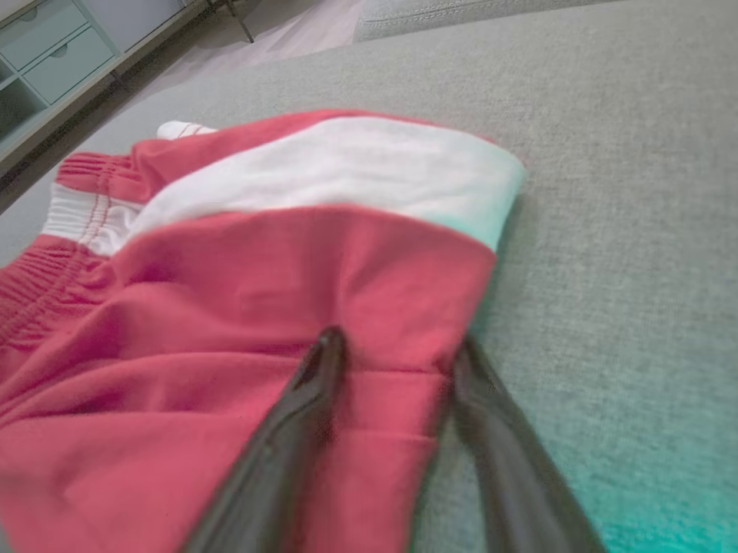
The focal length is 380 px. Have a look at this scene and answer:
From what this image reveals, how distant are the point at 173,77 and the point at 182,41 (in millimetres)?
646

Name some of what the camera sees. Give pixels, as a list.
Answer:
- garment [266,292]

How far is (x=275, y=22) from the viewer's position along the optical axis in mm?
1914

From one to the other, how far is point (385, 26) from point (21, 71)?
1.891m

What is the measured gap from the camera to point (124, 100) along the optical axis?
2008 millimetres

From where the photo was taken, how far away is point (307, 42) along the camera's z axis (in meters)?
1.553

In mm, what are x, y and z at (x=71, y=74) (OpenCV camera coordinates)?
(-1296, -881, 1727)

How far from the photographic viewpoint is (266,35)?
1.821 m

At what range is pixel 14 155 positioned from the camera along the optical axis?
1600 millimetres

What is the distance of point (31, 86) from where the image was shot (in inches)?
63.37

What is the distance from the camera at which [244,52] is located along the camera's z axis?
178.2 cm

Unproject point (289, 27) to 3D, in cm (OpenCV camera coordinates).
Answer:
(-35.4, -111.4, 178.2)

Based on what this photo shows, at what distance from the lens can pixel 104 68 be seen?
1845 mm
